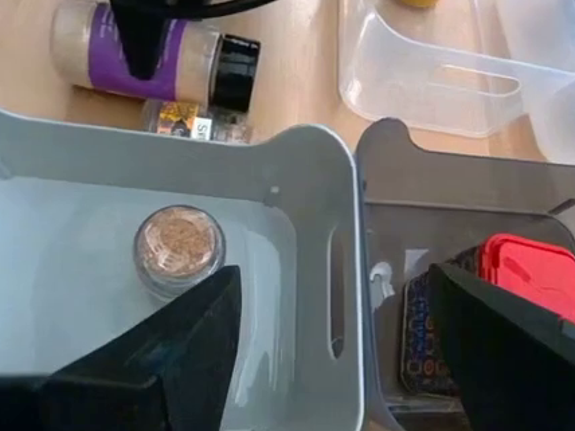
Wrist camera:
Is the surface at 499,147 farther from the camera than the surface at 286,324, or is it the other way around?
The surface at 499,147 is further.
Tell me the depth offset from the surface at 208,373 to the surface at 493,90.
By about 193 mm.
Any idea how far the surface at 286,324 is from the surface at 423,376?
I'd say 76 mm.
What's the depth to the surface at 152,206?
Somewhere near 252 mm.
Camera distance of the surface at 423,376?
It's about 224 mm away.
